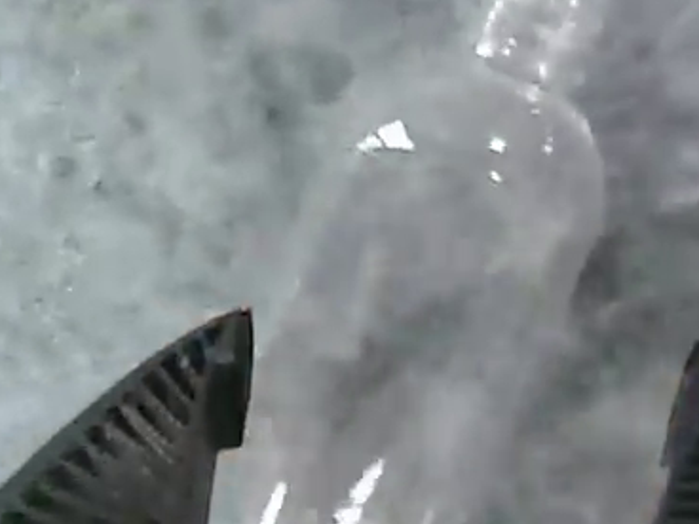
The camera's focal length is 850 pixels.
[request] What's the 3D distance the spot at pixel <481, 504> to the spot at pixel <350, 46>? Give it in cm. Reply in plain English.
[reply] roughly 8.9 cm
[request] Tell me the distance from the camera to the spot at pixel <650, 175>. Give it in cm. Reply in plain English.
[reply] That's 14.5 cm.
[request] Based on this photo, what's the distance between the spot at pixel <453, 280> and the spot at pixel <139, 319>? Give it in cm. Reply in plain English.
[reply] 7.8 cm
